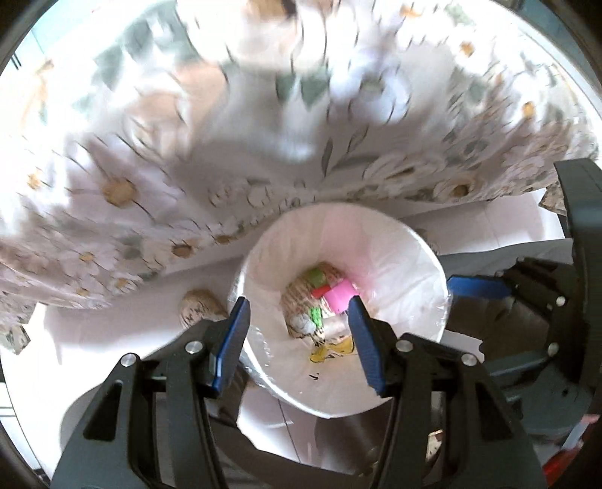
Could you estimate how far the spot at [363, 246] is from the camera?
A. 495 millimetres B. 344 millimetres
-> B
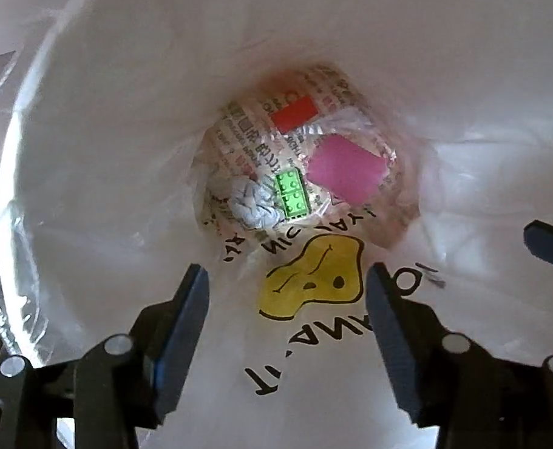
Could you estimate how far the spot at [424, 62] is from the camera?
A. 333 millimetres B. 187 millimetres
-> B
